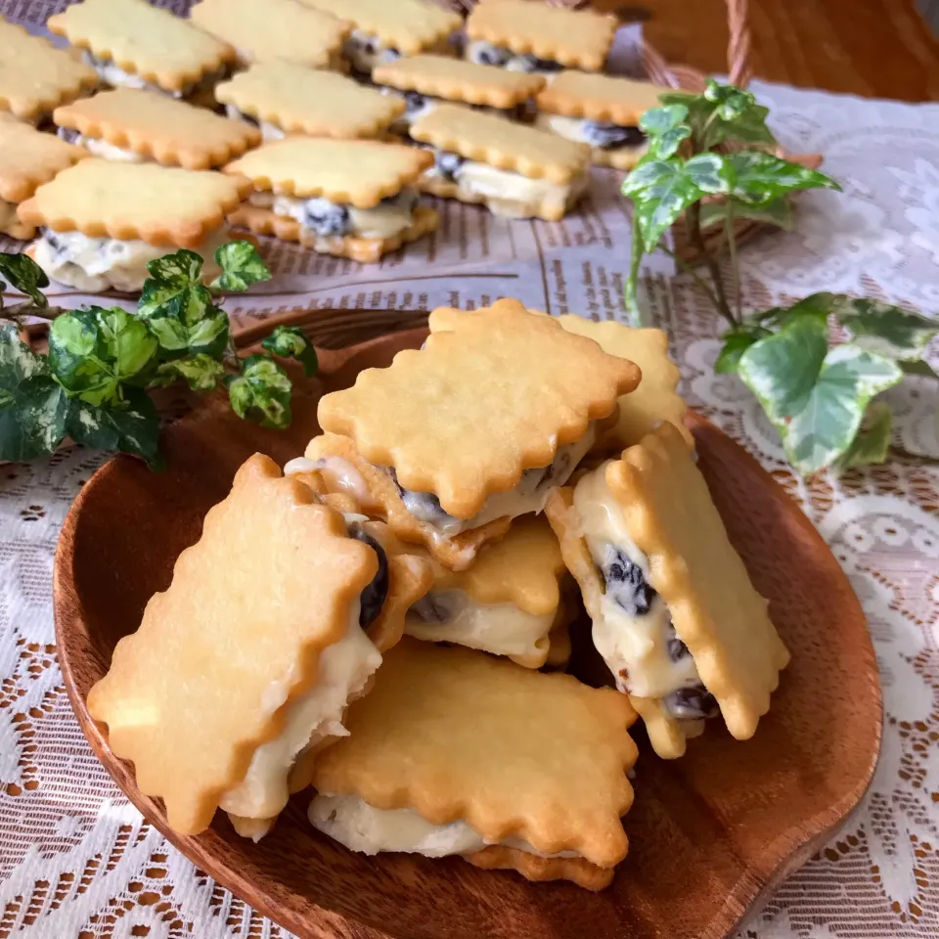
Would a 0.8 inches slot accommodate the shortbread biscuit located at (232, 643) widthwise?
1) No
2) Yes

1

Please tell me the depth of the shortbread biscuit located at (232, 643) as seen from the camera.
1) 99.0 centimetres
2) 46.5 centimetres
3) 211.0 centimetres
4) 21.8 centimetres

4

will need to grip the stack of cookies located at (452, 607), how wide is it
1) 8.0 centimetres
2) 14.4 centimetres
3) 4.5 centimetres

2

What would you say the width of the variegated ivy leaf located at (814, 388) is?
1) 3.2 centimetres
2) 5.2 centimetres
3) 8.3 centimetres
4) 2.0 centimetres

1

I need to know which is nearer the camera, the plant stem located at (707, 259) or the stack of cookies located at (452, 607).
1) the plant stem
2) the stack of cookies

2

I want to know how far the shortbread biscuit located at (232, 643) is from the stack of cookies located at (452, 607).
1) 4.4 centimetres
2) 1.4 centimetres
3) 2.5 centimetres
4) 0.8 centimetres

1

